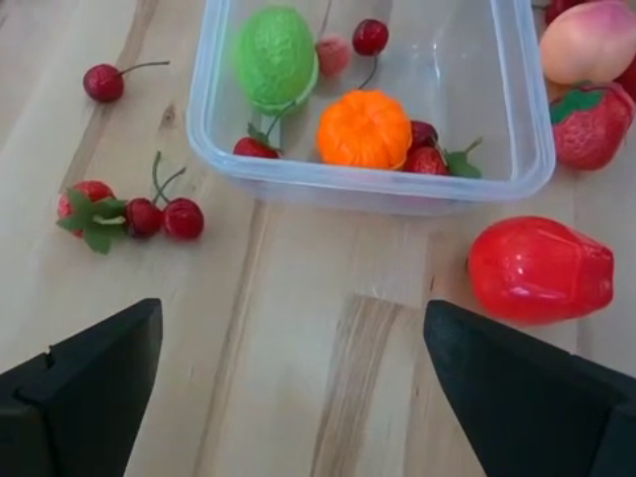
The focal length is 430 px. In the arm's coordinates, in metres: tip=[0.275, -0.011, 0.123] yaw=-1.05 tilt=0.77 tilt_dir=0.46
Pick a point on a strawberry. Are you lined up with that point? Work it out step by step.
Strawberry: pixel (592, 113)
Where the gripper would land if lowered straight down: (263, 375)
Gap right in the picture ~ 0.186 m
Gap up in the picture ~ 0.138 m
Picture right, in the arm's axes = (cos(yaw), sin(yaw)) = (cos(-1.05), sin(-1.05)) = (0.498, -0.867)
Picture up, in the arm's axes = (-sin(yaw), cos(yaw)) = (0.867, 0.498)
Move = gap right * picture right + gap up * picture up = 0.186 * (0.498, -0.867) + 0.138 * (0.867, 0.498) = (0.212, -0.093) m
Target = tip + move = (0.275, -0.011) + (0.212, -0.093) = (0.487, -0.104) m
Distance to move = sqrt(0.212**2 + (-0.093)**2) = 0.232 m
Lined up (within 0.02 m)? 0.232 >= 0.02, so no
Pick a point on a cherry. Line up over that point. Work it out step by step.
Cherry: pixel (183, 223)
Where the gripper would land if lowered straight down: (263, 375)
Gap right in the picture ~ -0.044 m
Gap up in the picture ~ 0.077 m
Picture right, in the arm's axes = (cos(yaw), sin(yaw)) = (cos(-1.05), sin(-1.05)) = (0.498, -0.867)
Picture up, in the arm's axes = (-sin(yaw), cos(yaw)) = (0.867, 0.498)
Move = gap right * picture right + gap up * picture up = -0.044 * (0.498, -0.867) + 0.077 * (0.867, 0.498) = (0.045, 0.076) m
Target = tip + move = (0.275, -0.011) + (0.045, 0.076) = (0.320, 0.065) m
Distance to move = sqrt(0.045**2 + 0.076**2) = 0.088 m
Lined up to begin with (within 0.02 m)? 0.088 >= 0.02, so no
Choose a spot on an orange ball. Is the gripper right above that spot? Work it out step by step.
Orange ball: pixel (363, 138)
Where the gripper would land if lowered straight down: (263, 375)
Gap right in the picture ~ 0.051 m
Gap up in the picture ~ 0.115 m
Picture right, in the arm's axes = (cos(yaw), sin(yaw)) = (cos(-1.05), sin(-1.05)) = (0.498, -0.867)
Picture up, in the arm's axes = (-sin(yaw), cos(yaw)) = (0.867, 0.498)
Move = gap right * picture right + gap up * picture up = 0.051 * (0.498, -0.867) + 0.115 * (0.867, 0.498) = (0.125, 0.013) m
Target = tip + move = (0.275, -0.011) + (0.125, 0.013) = (0.400, 0.002) m
Distance to move = sqrt(0.125**2 + 0.013**2) = 0.126 m
Lined up (within 0.02 m)? 0.126 >= 0.02, so no
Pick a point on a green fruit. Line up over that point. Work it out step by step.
Green fruit: pixel (274, 47)
Where the gripper would land if lowered straight down: (263, 375)
Gap right in the picture ~ 0.004 m
Gap up in the picture ~ 0.165 m
Picture right, in the arm's axes = (cos(yaw), sin(yaw)) = (cos(-1.05), sin(-1.05)) = (0.498, -0.867)
Picture up, in the arm's axes = (-sin(yaw), cos(yaw)) = (0.867, 0.498)
Move = gap right * picture right + gap up * picture up = 0.004 * (0.498, -0.867) + 0.165 * (0.867, 0.498) = (0.145, 0.079) m
Target = tip + move = (0.275, -0.011) + (0.145, 0.079) = (0.420, 0.068) m
Distance to move = sqrt(0.145**2 + 0.079**2) = 0.165 m
Lined up to begin with (within 0.02 m)? 0.165 >= 0.02, so no
